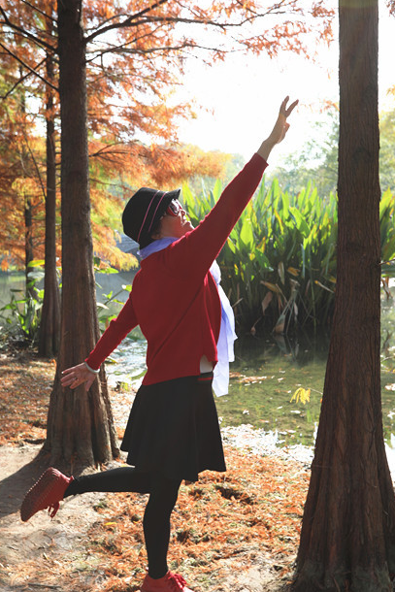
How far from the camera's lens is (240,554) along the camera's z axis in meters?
2.66

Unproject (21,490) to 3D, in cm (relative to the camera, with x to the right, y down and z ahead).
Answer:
(-109, 121, 353)

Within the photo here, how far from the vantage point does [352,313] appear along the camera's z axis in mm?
2066

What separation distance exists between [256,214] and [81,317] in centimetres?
900

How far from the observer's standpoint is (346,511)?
207cm

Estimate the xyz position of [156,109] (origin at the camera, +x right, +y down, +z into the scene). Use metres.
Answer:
(-0.55, -2.48, 7.92)

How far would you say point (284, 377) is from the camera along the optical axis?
7.42 meters

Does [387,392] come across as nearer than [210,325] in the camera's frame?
No

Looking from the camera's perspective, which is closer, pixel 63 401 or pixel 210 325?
pixel 210 325

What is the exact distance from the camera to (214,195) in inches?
471

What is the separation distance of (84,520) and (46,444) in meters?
1.02

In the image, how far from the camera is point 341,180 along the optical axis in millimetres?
2099

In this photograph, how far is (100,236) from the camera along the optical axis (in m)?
12.1

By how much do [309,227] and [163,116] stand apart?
466 centimetres

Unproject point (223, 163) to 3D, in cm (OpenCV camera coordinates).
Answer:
(41, -208, 935)

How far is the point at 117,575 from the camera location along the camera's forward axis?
250cm

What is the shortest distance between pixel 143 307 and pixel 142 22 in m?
3.00

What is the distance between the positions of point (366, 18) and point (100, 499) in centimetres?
279

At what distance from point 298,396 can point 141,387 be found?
156 inches

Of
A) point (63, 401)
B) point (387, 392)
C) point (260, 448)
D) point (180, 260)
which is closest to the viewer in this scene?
point (180, 260)

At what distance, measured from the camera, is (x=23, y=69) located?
837 centimetres

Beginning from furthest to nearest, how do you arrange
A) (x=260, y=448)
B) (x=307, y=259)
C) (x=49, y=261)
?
(x=307, y=259) → (x=49, y=261) → (x=260, y=448)

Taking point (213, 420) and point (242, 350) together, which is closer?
point (213, 420)
